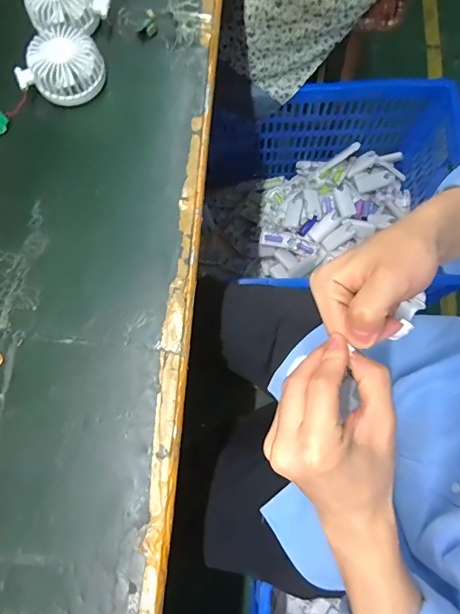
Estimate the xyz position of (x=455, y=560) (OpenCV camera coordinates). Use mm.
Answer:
(194, 218, 340)

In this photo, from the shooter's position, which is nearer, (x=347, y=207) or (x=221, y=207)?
(x=347, y=207)

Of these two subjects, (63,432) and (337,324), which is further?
(63,432)

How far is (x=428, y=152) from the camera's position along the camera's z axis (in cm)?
94.8

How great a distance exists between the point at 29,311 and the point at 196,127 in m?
0.30

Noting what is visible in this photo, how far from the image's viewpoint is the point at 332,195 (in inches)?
41.13

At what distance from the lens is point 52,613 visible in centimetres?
38.2

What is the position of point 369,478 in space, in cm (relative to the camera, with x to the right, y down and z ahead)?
(8.5, 10.4, 24.1)

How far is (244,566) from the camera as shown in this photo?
0.53m

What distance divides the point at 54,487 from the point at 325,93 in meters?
0.88

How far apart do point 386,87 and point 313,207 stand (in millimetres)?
302

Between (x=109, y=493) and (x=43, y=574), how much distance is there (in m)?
0.09

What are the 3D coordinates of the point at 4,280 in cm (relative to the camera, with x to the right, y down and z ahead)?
(-26.0, -3.1, 45.5)

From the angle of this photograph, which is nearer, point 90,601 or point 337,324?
point 337,324

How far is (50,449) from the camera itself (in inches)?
16.43

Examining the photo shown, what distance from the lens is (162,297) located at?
464mm

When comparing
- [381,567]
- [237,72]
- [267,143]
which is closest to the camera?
[381,567]

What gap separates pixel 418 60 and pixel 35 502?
5.305 feet

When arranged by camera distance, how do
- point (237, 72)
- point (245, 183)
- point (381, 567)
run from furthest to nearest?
point (245, 183) → point (237, 72) → point (381, 567)

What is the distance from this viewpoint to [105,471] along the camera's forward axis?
41.8 cm

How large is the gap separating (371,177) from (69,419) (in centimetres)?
93.2

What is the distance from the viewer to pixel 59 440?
419mm

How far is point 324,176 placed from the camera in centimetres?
108.2
